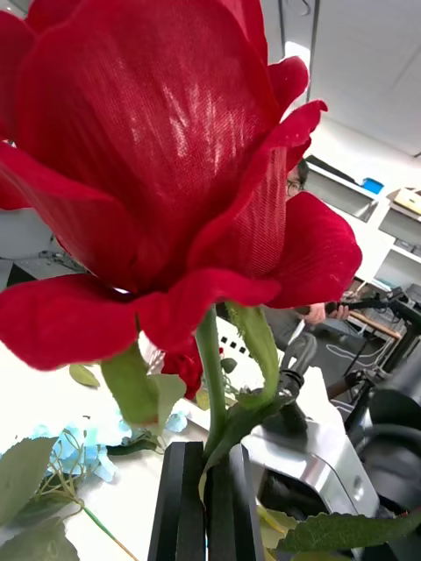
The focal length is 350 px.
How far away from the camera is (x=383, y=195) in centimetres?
497.7

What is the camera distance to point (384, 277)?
5.022m

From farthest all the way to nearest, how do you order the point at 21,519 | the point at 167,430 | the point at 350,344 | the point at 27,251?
the point at 350,344 > the point at 27,251 > the point at 167,430 > the point at 21,519

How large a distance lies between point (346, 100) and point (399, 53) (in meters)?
1.219

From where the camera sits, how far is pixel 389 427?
7.57 inches

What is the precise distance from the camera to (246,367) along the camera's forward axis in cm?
81.2

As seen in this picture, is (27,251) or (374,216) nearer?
(27,251)

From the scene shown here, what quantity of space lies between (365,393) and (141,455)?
2.830ft

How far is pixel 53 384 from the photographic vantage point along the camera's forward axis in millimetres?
547

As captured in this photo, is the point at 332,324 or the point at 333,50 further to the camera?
the point at 332,324

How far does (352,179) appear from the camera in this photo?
200.02 inches

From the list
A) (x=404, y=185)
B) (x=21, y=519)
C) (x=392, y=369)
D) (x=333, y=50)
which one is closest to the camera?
(x=21, y=519)

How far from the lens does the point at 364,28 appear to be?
299.8 centimetres

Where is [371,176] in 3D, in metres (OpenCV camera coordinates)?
(2.407, -1.543, 5.054)

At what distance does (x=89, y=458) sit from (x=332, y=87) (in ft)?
15.924

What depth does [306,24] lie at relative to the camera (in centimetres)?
329.4

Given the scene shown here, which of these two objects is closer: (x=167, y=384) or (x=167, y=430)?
(x=167, y=384)

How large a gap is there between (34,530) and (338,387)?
1080 mm

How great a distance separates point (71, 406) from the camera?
20.67 inches

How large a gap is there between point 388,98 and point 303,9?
4.828 feet

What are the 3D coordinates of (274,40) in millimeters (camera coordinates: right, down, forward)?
(730, -2648, 3746)

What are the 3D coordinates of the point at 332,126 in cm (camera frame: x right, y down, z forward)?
(183.1, -227.6, 503.5)

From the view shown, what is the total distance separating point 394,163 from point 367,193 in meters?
0.585
